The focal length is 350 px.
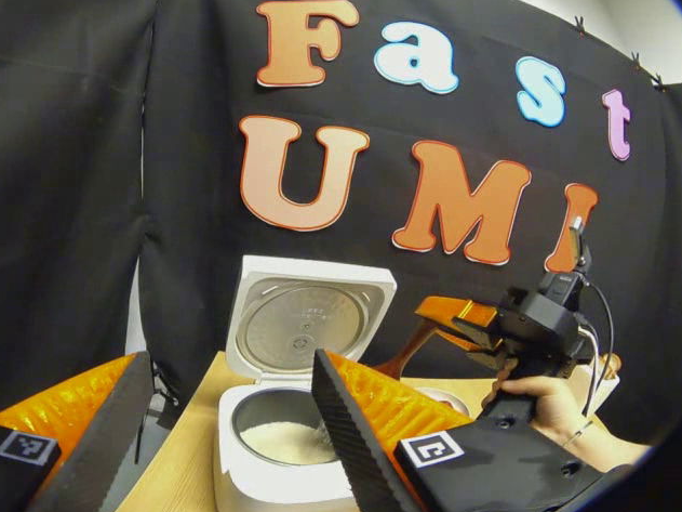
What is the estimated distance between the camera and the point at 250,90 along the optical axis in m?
0.795

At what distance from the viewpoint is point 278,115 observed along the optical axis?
81.2 centimetres

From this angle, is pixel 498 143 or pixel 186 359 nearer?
pixel 498 143

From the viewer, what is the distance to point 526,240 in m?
0.903

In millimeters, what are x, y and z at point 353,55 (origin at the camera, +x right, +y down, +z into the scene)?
(75, -579, 773)

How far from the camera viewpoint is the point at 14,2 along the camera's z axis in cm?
20.7

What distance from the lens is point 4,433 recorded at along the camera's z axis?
0.048 metres

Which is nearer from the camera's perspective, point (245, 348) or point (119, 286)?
point (245, 348)

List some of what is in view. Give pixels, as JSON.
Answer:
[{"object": "rice cooker", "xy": [284, 462]}]

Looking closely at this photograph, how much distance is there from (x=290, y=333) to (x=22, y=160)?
1.860 feet

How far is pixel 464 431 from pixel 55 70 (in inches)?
29.69

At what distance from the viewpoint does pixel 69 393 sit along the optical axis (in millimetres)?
88

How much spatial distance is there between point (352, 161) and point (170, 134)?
509 millimetres

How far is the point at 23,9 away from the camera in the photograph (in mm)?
234

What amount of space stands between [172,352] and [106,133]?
0.800m

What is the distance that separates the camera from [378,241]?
902 millimetres

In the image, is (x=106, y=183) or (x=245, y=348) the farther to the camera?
(x=106, y=183)

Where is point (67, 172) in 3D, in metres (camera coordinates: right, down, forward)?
(-0.530, -0.181, 0.506)
